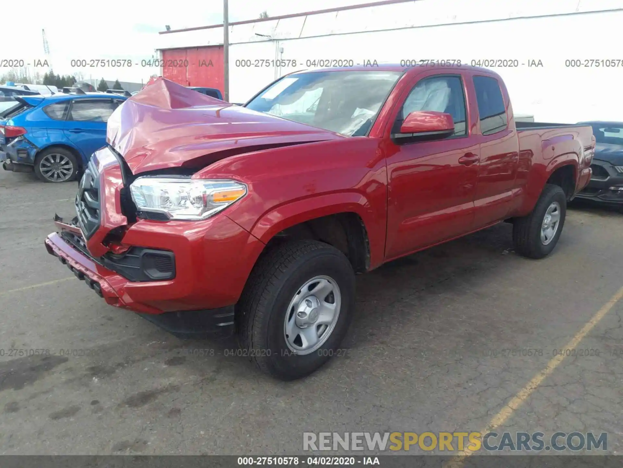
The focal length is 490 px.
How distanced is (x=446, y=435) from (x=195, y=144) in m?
2.07

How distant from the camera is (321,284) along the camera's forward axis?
9.81ft

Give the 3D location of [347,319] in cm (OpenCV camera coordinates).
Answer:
(23, 55, 320)

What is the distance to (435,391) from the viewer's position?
2.99m

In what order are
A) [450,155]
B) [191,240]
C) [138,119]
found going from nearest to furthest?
[191,240] < [138,119] < [450,155]

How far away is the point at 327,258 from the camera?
9.57 ft

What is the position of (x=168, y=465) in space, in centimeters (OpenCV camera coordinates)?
(-68, 110, 234)

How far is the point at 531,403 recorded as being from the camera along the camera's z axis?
2910mm

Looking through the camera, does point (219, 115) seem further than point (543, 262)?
No

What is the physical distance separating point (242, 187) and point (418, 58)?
1822cm

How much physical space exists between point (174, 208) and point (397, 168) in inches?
60.5

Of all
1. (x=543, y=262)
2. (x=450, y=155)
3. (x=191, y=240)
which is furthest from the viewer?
(x=543, y=262)

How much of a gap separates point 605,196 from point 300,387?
6702 millimetres

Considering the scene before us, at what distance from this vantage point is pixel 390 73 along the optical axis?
3.73m

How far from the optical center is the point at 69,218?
6043 millimetres

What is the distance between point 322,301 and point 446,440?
1036mm

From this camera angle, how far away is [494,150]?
4.26 m

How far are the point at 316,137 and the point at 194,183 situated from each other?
0.97 meters

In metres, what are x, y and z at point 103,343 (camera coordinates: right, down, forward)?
(-1.41, 0.75, 3.37)

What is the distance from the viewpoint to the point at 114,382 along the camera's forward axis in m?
2.95

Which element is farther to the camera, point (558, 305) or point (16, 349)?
point (558, 305)

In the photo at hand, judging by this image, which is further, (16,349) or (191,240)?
(16,349)

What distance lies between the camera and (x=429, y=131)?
321 cm
